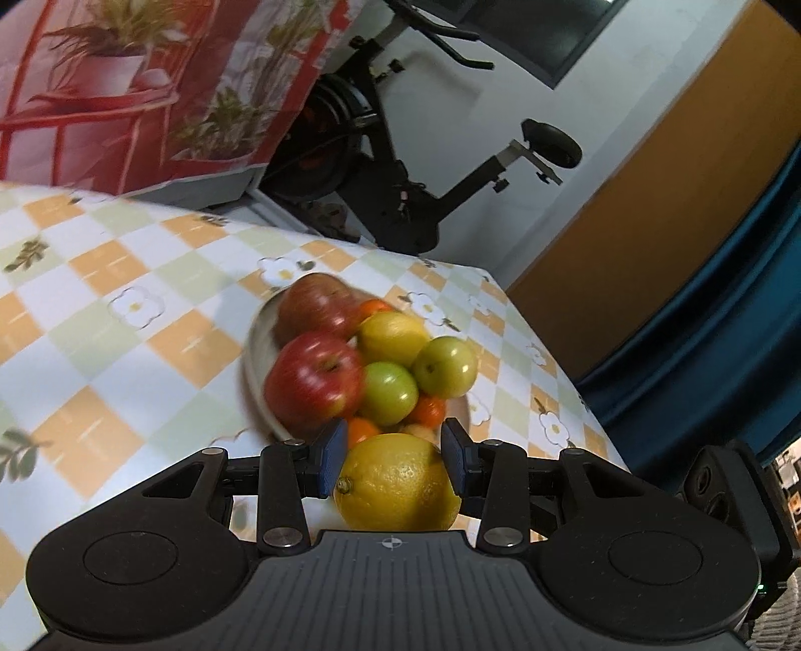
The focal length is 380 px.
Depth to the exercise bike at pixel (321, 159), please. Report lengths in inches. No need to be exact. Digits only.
46
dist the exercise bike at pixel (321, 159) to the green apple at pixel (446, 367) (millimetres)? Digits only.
1153
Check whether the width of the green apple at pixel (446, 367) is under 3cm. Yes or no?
No
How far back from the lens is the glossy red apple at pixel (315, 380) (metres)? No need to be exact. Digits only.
0.21
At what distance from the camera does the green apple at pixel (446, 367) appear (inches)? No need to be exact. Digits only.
10
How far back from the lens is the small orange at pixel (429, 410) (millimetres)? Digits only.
280
